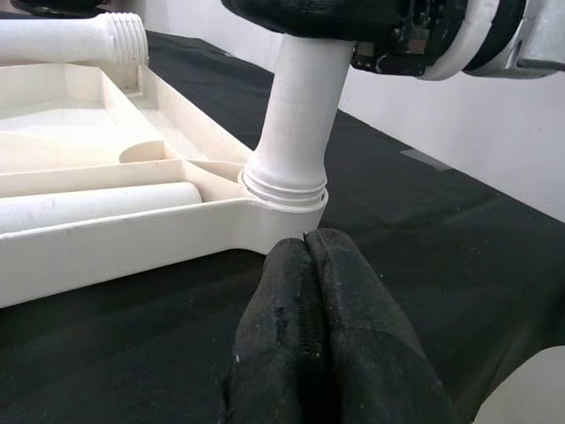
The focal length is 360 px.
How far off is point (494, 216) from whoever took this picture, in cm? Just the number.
37.3

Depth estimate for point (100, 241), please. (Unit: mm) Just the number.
162

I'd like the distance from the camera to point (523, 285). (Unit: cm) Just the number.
27.5

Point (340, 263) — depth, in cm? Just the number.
6.8

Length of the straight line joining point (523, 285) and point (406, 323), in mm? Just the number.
270

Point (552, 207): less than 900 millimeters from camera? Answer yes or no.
yes

